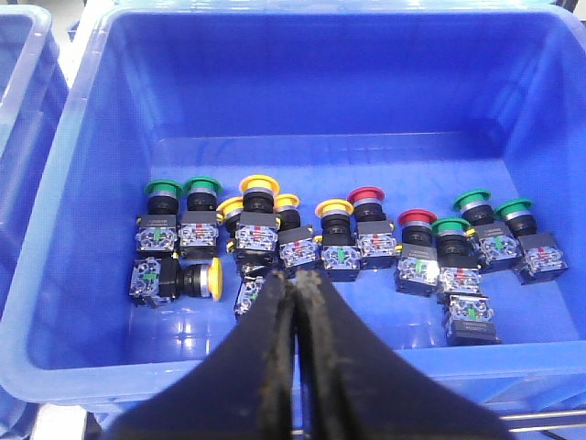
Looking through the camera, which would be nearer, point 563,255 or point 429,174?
point 563,255

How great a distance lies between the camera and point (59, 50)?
39.4 cm

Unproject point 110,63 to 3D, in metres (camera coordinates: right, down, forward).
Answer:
(-0.151, -0.113, 0.373)

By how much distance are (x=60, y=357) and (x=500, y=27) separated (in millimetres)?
444

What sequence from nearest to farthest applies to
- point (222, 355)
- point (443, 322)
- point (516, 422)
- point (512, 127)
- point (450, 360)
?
1. point (222, 355)
2. point (450, 360)
3. point (516, 422)
4. point (443, 322)
5. point (512, 127)

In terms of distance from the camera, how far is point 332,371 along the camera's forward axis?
6.9 centimetres

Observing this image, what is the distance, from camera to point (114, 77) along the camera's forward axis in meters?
0.382

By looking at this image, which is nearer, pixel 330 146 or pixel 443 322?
pixel 443 322

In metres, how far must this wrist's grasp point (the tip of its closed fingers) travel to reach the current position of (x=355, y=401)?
0.058

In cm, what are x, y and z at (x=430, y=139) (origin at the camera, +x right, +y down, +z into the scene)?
(16.2, -7.2, 53.4)

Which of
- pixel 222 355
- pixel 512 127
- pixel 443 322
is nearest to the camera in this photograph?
pixel 222 355

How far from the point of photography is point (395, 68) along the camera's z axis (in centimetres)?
45.5

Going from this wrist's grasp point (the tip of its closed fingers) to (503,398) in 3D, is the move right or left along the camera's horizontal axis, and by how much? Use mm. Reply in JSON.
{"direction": "right", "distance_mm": 152}

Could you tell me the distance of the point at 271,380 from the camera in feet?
0.218

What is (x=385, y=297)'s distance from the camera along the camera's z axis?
1.368 feet

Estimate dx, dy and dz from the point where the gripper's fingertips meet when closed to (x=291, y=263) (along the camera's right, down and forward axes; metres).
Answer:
(-0.002, 0.023, 0.288)

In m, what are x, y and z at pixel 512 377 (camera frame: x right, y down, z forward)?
(0.119, 0.096, 0.248)

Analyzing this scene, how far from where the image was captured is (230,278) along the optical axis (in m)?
0.418

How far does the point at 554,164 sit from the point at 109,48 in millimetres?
413

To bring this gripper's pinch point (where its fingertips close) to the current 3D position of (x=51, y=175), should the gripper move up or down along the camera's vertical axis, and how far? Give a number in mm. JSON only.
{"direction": "up", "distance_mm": 49}

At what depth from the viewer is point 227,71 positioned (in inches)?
17.41

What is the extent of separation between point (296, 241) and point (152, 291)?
13.1cm

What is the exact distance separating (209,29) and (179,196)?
0.158 meters

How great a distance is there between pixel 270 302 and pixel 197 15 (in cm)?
35.8

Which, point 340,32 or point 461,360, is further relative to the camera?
point 340,32

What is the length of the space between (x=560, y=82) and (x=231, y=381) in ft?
1.497

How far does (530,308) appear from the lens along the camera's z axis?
1.360 feet
